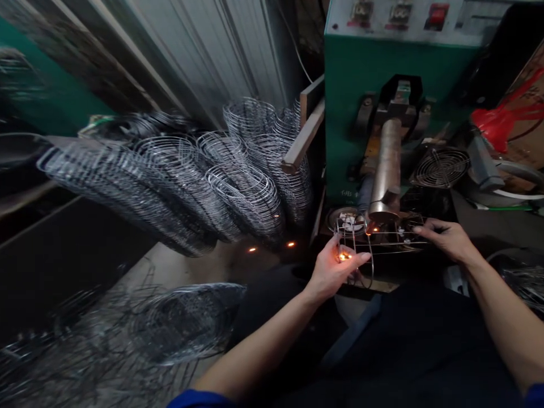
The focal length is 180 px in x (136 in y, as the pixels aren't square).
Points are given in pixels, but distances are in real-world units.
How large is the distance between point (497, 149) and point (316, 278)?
0.61 metres

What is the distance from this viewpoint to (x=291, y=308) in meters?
0.29

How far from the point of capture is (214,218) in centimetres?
93.0

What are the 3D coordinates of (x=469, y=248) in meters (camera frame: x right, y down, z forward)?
(0.334, 0.106, 0.213)

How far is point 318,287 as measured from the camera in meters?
0.27

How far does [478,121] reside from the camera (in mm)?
298

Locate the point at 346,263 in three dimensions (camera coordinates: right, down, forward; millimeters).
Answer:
(123, 134, 280)

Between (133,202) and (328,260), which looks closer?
(328,260)

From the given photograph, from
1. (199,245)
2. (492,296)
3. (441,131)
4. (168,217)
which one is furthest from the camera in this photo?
(199,245)

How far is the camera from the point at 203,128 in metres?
1.50

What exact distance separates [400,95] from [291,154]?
0.26m

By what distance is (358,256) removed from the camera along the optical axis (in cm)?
27.5

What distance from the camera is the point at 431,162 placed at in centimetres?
36.5

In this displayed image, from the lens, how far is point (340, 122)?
1.494 feet

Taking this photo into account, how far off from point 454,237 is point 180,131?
1.59 meters

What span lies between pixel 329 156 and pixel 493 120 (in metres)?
0.47

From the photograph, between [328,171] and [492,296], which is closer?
[492,296]

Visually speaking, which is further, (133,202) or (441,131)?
(133,202)

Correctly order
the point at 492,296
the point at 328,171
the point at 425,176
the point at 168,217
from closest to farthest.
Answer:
the point at 492,296 < the point at 425,176 < the point at 328,171 < the point at 168,217

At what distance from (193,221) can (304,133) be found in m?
0.81

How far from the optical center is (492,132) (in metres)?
0.29

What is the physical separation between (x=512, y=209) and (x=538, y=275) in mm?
398

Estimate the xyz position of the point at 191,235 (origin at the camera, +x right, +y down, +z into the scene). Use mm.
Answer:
(-363, 209, 1087)
